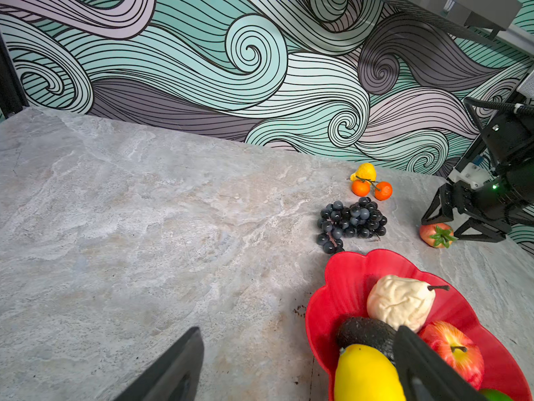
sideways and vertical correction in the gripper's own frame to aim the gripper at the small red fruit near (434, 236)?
Move the gripper 274mm right and 170mm down.
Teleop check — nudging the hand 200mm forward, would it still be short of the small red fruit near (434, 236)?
Yes
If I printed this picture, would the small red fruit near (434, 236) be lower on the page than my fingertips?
No.
